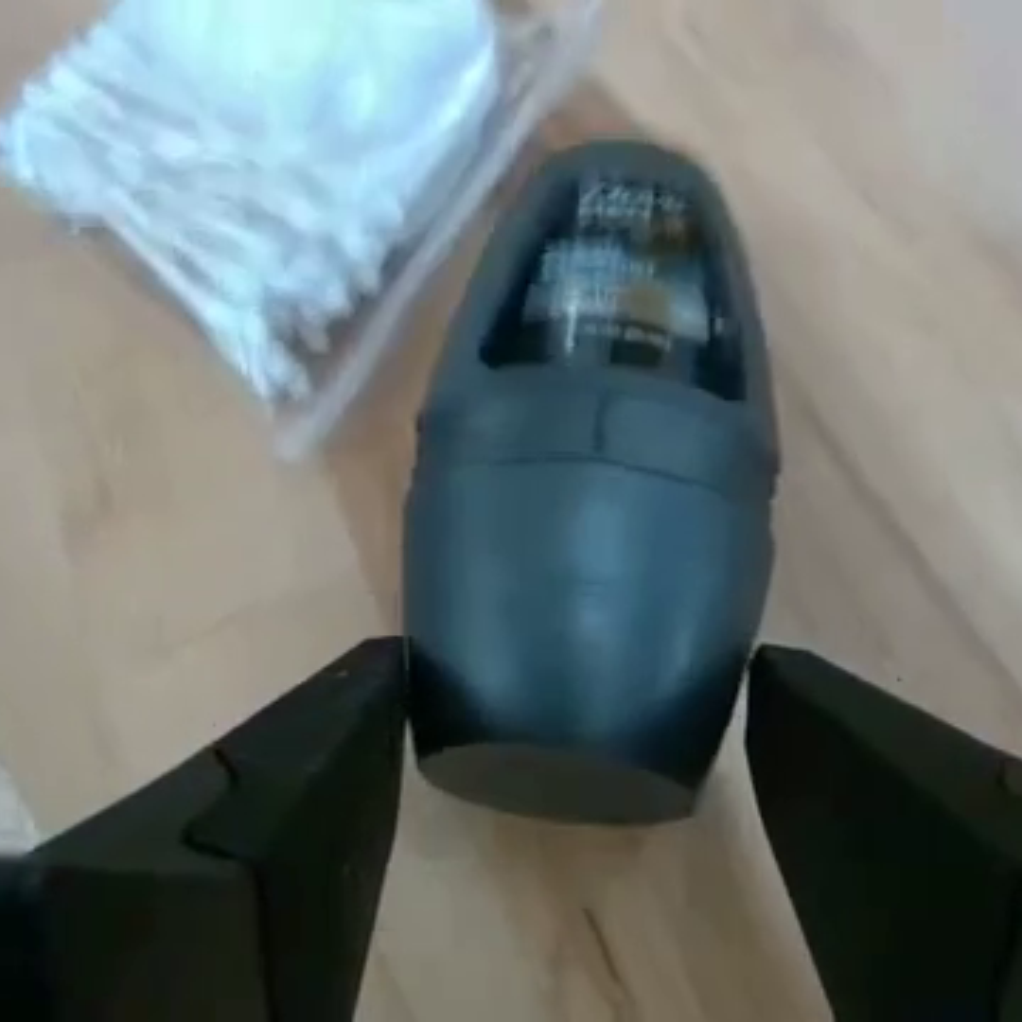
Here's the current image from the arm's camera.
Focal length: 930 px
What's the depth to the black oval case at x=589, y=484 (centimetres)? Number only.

10

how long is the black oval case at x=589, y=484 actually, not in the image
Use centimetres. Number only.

9

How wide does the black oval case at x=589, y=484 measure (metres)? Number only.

0.04

